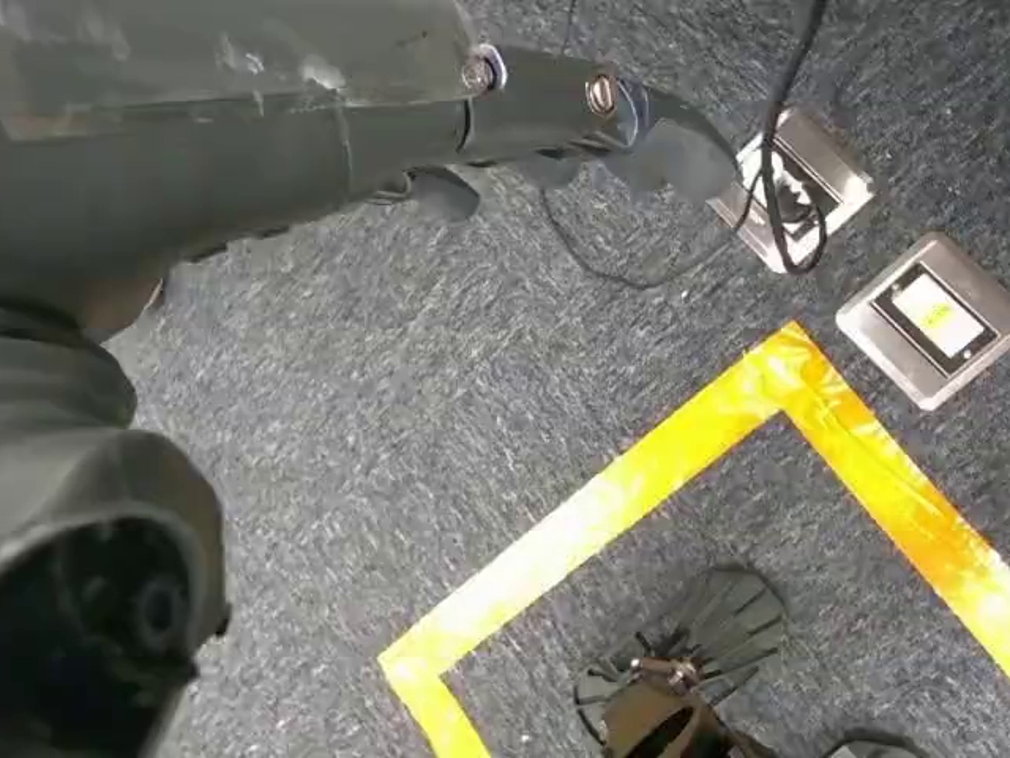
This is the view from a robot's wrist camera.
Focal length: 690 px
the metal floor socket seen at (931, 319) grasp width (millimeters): 114
